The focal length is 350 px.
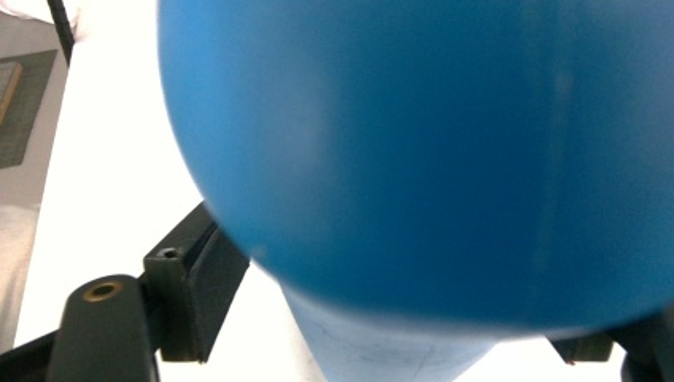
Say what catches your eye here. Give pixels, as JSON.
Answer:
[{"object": "bottle", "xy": [414, 150]}]

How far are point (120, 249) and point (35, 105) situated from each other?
57.51 inches

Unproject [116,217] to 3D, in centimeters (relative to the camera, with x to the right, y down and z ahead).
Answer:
(-13.1, 1.6, 20.5)

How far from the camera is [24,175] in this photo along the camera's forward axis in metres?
1.071

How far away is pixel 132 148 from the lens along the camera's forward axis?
0.233 metres

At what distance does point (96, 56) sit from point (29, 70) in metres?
1.499

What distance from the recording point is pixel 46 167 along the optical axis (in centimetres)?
108.4

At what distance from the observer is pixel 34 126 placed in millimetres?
1183

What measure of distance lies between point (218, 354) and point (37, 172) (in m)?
1.276

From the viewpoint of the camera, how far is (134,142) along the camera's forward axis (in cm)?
23.6

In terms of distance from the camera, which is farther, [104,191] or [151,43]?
[151,43]

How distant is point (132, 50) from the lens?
0.293m

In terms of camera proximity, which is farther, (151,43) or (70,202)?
(151,43)

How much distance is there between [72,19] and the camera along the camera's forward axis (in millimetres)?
318

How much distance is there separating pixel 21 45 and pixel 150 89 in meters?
1.750

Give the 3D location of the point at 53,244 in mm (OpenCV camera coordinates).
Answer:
(-163, 31, 197)

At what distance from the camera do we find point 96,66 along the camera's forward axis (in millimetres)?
284

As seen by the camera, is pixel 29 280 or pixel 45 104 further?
pixel 45 104
